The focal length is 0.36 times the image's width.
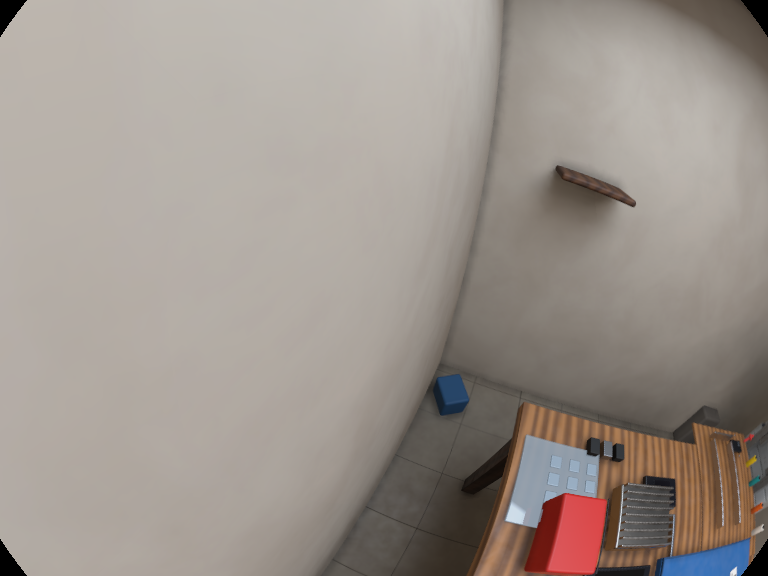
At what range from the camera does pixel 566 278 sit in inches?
39.52

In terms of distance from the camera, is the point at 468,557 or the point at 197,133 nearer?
the point at 197,133

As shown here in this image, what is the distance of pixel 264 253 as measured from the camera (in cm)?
12.6

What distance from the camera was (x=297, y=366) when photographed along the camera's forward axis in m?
0.184

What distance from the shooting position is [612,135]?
24.73 inches

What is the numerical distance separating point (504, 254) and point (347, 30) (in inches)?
44.09

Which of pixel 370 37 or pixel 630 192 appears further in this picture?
pixel 630 192

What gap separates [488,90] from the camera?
58.2 centimetres

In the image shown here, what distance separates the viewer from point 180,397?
95 millimetres

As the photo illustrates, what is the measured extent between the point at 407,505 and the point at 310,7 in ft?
4.658

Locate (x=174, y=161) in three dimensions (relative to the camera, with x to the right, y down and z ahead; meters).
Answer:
(-0.071, -0.043, 0.068)

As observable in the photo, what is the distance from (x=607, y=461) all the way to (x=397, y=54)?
37.69 inches

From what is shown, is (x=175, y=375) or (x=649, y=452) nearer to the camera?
(x=175, y=375)

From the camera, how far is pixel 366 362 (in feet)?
1.062

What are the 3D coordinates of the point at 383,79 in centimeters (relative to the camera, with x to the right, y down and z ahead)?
(0.0, -15.2, 16.1)

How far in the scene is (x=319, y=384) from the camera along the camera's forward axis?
22.4 centimetres

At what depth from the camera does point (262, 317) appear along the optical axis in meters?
0.138

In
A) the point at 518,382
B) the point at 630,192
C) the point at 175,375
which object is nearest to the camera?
the point at 175,375

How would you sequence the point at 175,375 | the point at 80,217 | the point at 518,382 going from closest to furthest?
the point at 80,217 < the point at 175,375 < the point at 518,382

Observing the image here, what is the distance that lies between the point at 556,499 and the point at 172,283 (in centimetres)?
70.2

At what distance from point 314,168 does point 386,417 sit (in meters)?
0.572

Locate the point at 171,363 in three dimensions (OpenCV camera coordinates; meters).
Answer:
(-0.089, 0.031, 0.089)

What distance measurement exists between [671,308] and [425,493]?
1.429 m
